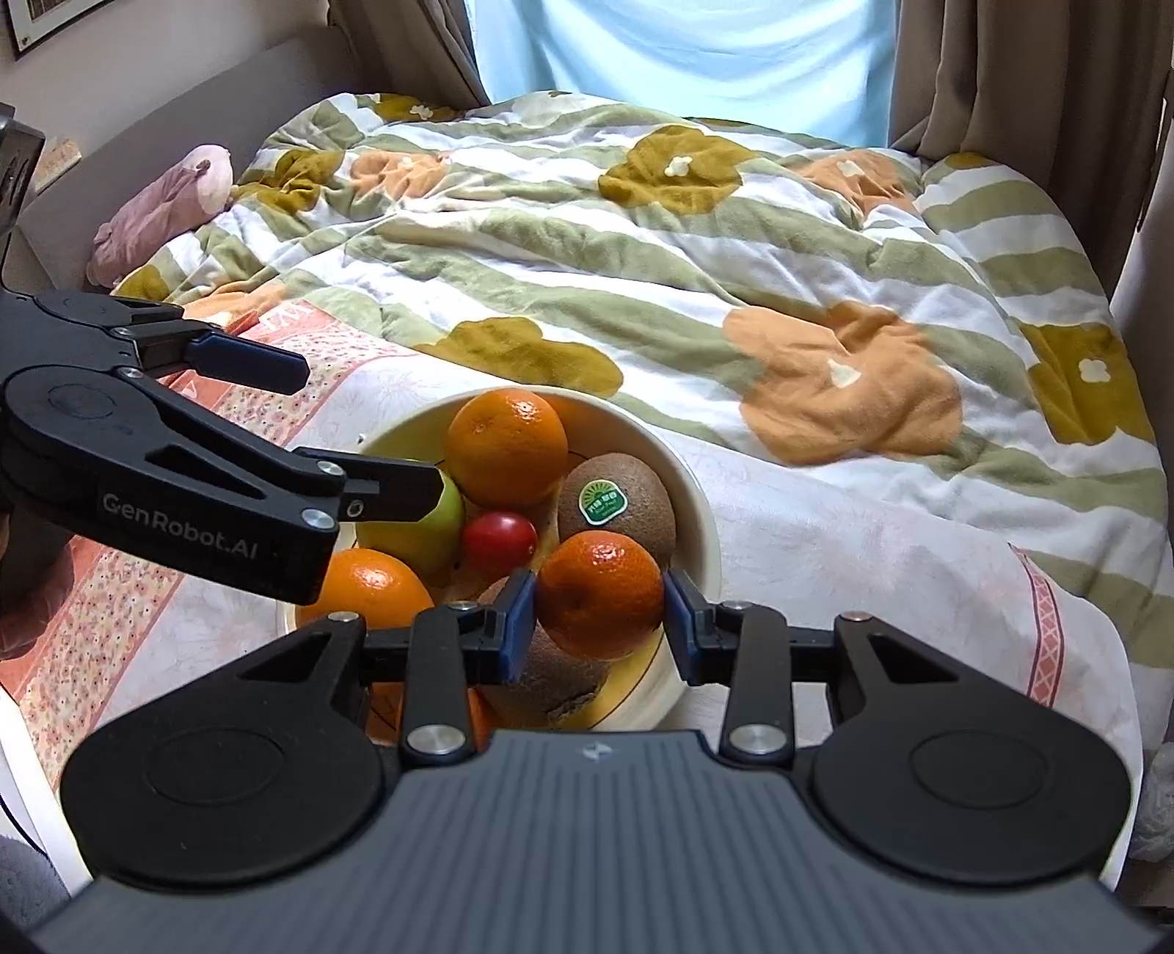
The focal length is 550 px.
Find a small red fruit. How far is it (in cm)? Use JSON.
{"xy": [499, 541], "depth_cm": 23.0}
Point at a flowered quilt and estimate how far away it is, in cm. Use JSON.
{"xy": [894, 326], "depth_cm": 56.9}
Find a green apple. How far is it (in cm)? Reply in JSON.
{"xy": [425, 544], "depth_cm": 22.5}
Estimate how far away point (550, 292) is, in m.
0.693
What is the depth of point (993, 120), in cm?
63.3
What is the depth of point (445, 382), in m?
0.356
